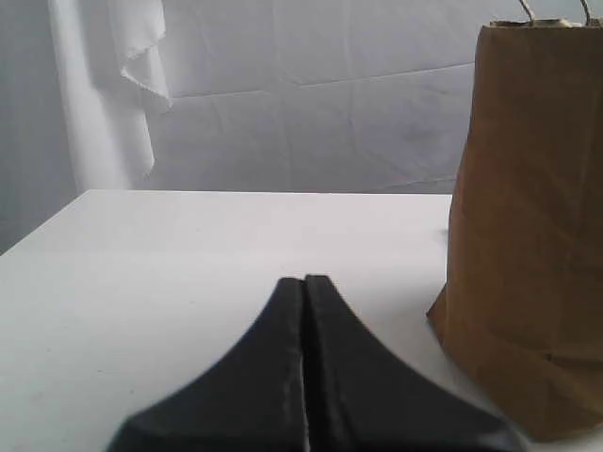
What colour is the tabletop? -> The tabletop is white.
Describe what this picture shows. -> A tall paper bag with handles stands at the right of a table, with hanging fabric behind it and a dark gripper in the foreground.
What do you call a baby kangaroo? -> A joey
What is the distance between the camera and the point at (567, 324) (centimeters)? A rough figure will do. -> About 28 cm
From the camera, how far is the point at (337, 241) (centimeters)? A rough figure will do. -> About 55 cm
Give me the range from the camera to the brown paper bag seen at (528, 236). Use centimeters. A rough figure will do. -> About 28 cm
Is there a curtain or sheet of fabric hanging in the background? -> Yes, pale fabric is hanging behind the table.
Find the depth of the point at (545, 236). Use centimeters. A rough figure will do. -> About 27 cm
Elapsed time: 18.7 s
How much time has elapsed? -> The elapsed time is 18.7 seconds.
